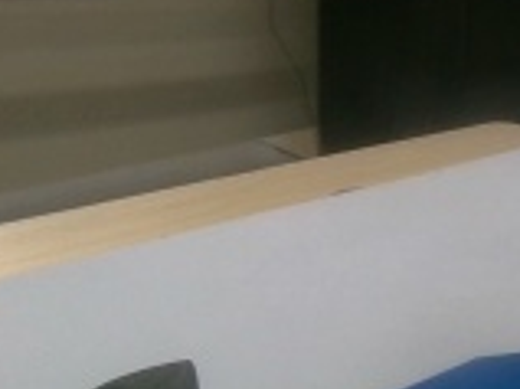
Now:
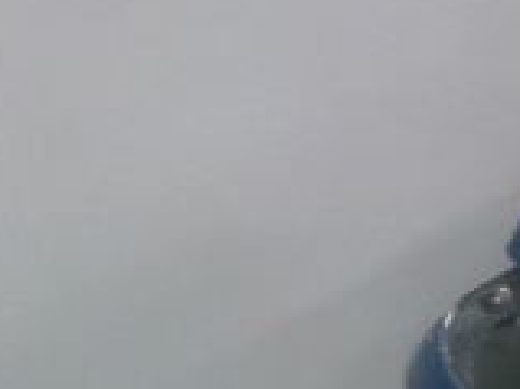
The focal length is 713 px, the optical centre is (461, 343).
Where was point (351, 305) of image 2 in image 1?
out of view
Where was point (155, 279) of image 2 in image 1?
out of view
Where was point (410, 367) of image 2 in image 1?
out of view
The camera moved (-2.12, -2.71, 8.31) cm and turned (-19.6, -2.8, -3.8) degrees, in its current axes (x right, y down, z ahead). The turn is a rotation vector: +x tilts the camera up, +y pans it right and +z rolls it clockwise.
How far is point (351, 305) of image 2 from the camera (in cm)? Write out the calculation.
Match in image 1: out of view, so can't triangulate
Depth by eye: about 15.3 cm
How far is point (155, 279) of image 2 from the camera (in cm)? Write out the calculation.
Match in image 1: out of view, so can't triangulate
Depth by eye: about 15.0 cm
